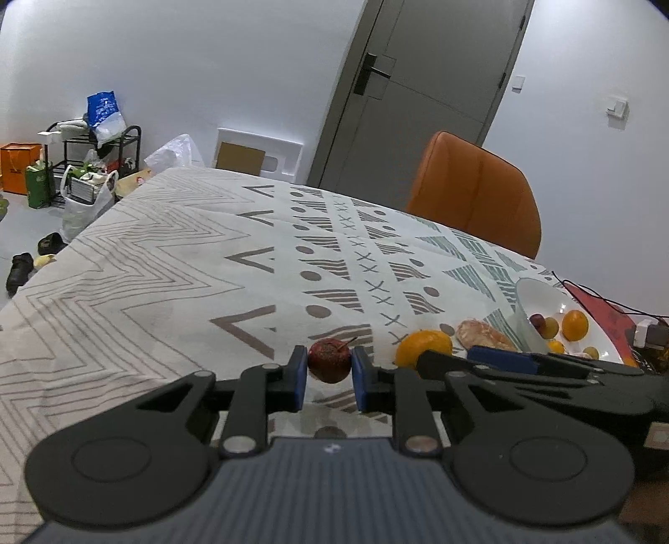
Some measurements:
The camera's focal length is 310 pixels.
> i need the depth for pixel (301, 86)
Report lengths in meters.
1.341
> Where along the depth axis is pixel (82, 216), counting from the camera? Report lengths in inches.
43.3
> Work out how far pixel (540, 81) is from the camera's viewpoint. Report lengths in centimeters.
105.6
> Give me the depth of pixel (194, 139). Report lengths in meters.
1.433
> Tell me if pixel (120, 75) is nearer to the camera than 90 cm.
No.
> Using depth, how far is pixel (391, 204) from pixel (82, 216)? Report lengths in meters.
1.664
